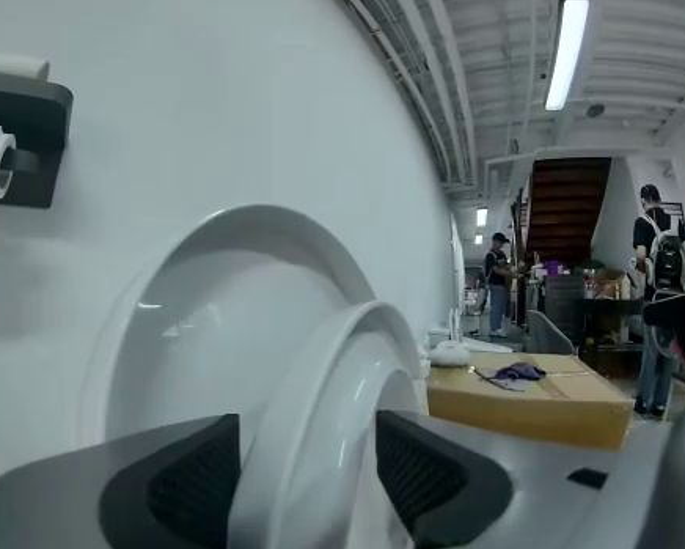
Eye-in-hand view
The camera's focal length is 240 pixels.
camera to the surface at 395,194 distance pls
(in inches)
around 45.3 inches
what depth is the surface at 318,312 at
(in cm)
around 24.0 centimetres
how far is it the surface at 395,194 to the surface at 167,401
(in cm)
around 120.6 centimetres
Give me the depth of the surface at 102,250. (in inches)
around 7.6 inches
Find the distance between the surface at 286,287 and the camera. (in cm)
around 20.4 centimetres
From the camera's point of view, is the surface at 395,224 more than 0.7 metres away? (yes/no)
yes
